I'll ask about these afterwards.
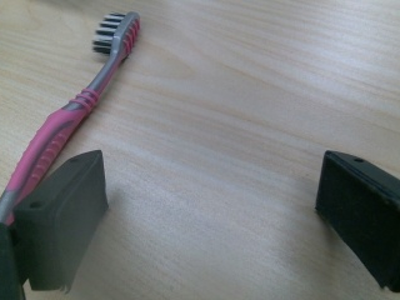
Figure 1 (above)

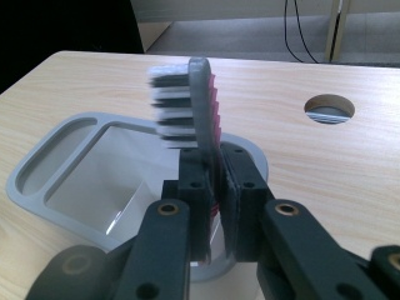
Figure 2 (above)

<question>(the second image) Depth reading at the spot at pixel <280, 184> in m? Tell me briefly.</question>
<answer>0.253 metres.</answer>
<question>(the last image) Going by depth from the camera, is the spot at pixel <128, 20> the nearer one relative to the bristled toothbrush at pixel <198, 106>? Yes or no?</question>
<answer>no</answer>
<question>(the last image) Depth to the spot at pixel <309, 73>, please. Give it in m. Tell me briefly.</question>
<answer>0.349 metres or so.</answer>
